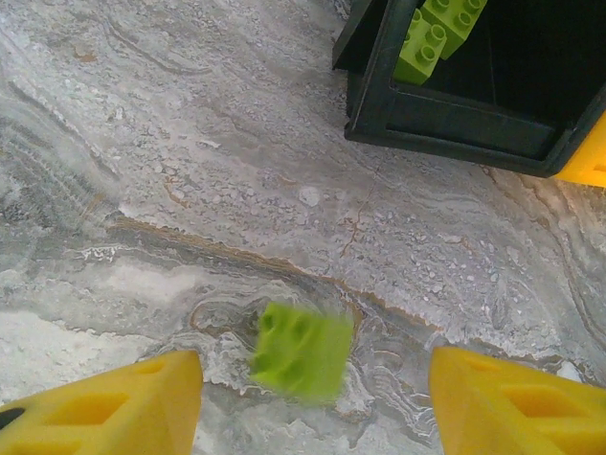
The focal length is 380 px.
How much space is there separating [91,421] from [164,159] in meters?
0.122

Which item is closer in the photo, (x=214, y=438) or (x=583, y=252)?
(x=214, y=438)

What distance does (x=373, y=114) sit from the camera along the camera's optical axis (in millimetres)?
159

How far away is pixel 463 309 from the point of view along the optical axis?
0.198 m

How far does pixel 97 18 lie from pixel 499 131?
197 millimetres

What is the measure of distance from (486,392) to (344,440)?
0.121 meters

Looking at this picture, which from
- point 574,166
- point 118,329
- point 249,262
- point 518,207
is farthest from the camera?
point 518,207

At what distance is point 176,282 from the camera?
0.161 metres

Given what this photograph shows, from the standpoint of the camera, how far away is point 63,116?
0.532 ft

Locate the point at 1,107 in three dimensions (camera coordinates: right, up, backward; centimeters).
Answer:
(-12.5, 5.0, -15.6)

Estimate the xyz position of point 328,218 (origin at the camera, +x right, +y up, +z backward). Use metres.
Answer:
(0.013, 0.004, -0.187)

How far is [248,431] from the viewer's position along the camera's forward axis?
0.156m

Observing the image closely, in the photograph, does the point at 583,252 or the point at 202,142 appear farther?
the point at 583,252

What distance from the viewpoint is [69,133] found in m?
0.162

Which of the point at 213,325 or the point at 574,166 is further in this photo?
the point at 574,166

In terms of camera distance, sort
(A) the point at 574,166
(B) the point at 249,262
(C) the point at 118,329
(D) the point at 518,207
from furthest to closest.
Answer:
(D) the point at 518,207 → (A) the point at 574,166 → (B) the point at 249,262 → (C) the point at 118,329

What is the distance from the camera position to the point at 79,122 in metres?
0.164

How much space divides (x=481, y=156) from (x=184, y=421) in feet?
0.547

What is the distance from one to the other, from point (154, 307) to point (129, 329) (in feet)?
0.042

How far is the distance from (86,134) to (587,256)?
0.288 metres

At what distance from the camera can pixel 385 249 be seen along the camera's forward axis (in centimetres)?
19.2

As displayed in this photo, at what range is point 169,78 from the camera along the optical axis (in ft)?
0.589

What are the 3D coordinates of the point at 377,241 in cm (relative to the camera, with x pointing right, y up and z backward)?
(3.8, -0.7, -19.2)
